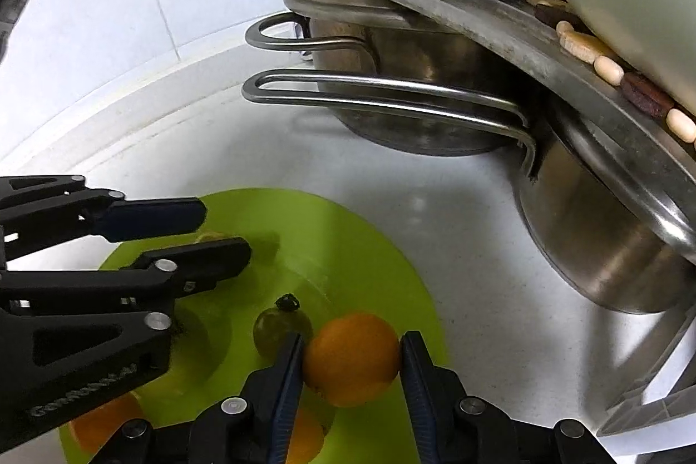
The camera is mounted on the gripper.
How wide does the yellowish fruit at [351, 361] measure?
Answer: around 2.9 cm
